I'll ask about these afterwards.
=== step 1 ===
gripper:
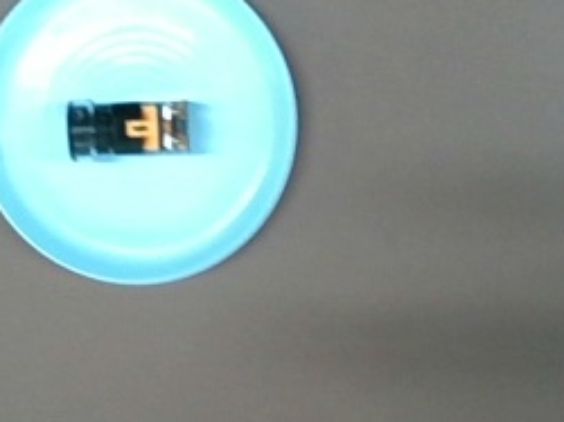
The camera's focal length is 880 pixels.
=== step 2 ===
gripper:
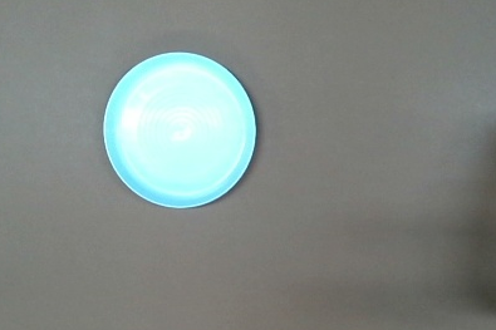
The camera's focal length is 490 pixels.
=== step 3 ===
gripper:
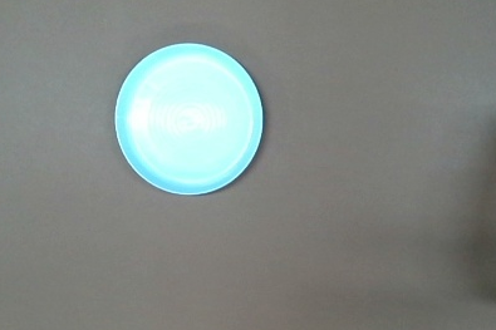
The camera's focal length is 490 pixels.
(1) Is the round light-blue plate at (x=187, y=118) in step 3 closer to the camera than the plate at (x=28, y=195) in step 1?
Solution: No.
